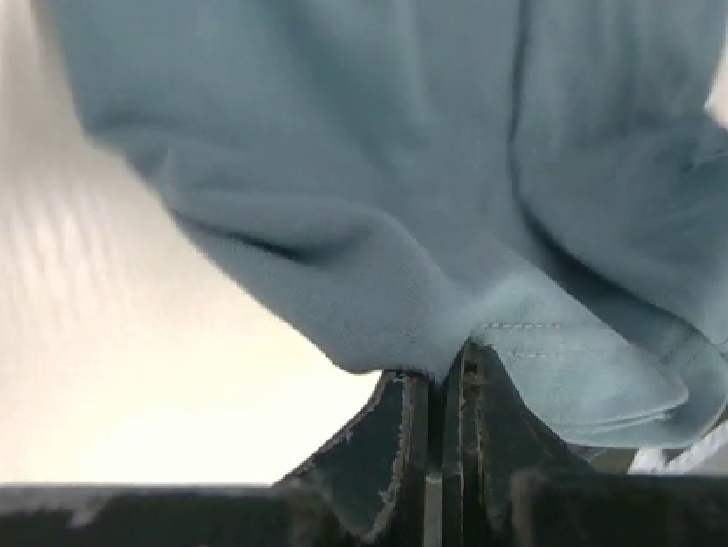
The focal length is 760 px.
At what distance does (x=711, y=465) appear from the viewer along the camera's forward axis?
44.3cm

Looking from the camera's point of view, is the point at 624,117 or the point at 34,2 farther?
the point at 624,117

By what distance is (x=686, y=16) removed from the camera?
287 mm

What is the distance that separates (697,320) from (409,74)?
0.363 feet

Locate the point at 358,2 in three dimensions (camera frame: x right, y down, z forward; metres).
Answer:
(-0.001, -0.074, 0.208)

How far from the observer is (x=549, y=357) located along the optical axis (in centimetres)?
17.2

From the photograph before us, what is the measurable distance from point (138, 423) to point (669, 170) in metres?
0.201

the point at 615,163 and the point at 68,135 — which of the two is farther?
the point at 615,163

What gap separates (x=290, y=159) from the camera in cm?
21.3

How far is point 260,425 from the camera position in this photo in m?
0.252

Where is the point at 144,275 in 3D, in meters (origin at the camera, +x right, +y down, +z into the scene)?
(-0.058, 0.000, 0.213)

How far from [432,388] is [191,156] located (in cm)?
10.8

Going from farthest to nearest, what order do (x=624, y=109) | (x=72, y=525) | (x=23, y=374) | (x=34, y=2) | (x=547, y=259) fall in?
(x=624, y=109) → (x=547, y=259) → (x=23, y=374) → (x=34, y=2) → (x=72, y=525)

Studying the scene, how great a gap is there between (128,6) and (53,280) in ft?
0.232

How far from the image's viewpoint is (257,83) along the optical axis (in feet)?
0.666

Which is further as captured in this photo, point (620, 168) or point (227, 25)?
point (620, 168)

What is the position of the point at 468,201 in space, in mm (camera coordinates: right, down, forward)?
(36, -24, 254)

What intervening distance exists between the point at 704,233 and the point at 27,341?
0.194m

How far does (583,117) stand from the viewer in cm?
27.4

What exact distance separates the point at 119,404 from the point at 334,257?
80 mm

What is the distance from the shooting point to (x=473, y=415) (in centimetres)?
10.0

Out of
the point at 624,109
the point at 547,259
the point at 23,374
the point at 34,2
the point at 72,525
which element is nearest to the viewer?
the point at 72,525

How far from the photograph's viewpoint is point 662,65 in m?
0.289
